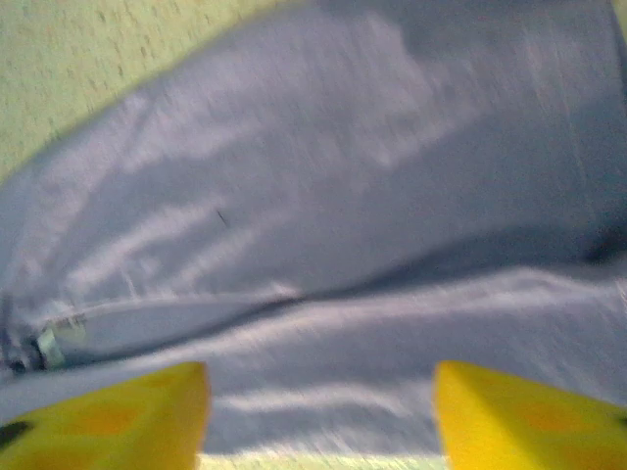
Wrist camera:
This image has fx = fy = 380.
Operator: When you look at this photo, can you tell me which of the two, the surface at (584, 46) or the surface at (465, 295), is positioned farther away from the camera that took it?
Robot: The surface at (465, 295)
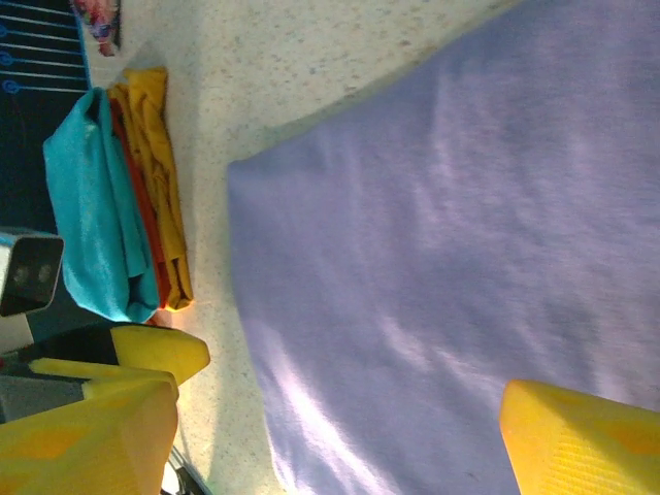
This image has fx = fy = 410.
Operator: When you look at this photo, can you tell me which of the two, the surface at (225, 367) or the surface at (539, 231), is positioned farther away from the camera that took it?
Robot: The surface at (225, 367)
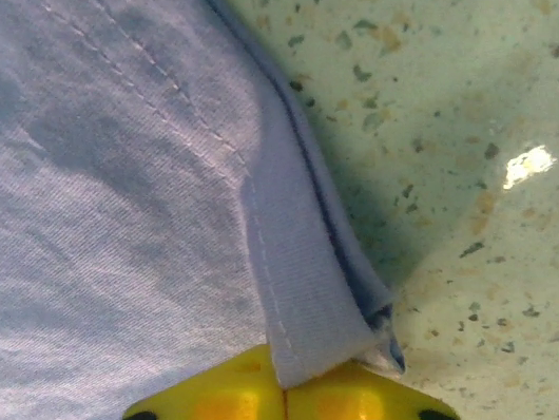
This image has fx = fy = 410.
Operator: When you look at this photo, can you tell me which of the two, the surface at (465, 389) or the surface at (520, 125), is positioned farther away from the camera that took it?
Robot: The surface at (465, 389)
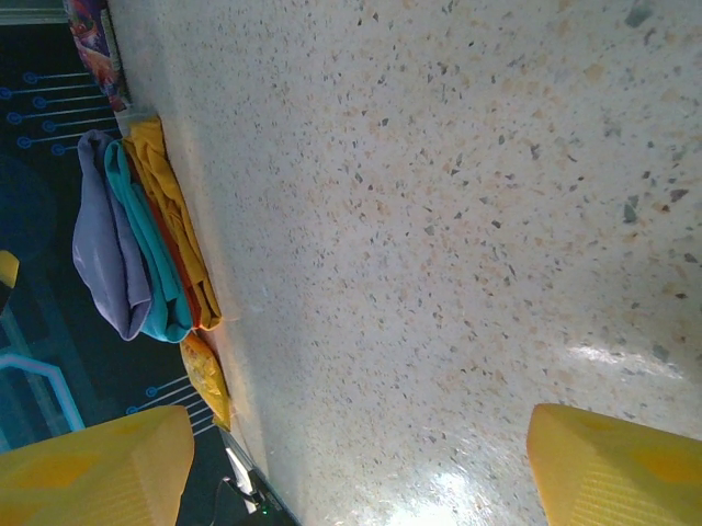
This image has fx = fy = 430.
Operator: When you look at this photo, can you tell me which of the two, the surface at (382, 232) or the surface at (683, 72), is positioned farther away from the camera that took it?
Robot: The surface at (382, 232)
